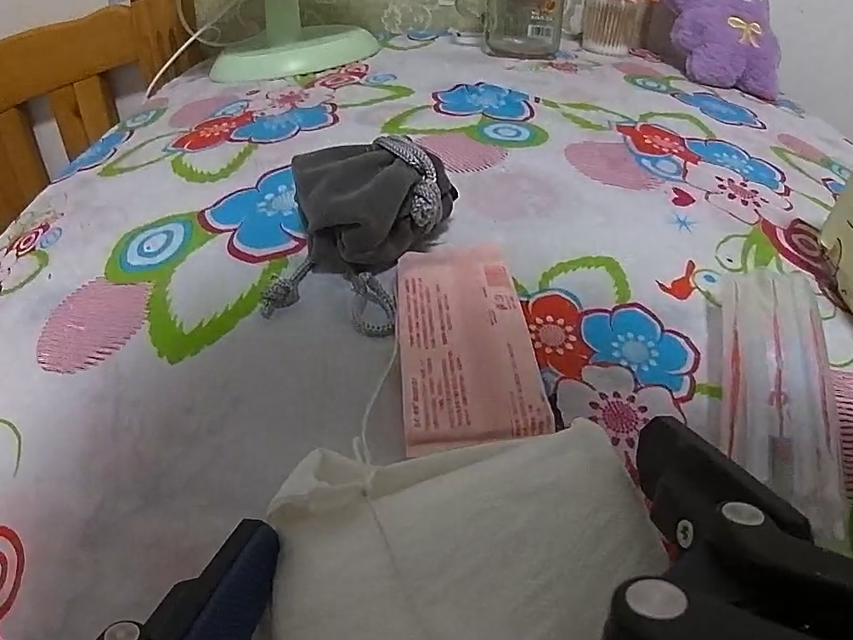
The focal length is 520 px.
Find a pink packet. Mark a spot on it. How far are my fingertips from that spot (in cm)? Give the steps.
Where the fingertips would meet: pixel (474, 521), depth ≈ 13.1 cm
Pink packet: pixel (471, 379), depth ≈ 14.2 cm
Ahead = object depth - fingertip depth = 14.2 - 13.1 = 1.1 cm
Right of the fingertips ≈ -0.1 cm
Down from the fingertips ≈ -3.6 cm
Total distance = sqrt(ahead^2 + right^2 + down^2) = sqrt(1.1^2 + (-0.1)^2 + (-3.6)^2) = 3.8 cm
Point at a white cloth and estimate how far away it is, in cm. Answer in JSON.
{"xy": [443, 591], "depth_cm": 9.8}
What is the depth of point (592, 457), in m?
0.117
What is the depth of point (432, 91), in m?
0.338
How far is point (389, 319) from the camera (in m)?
0.168
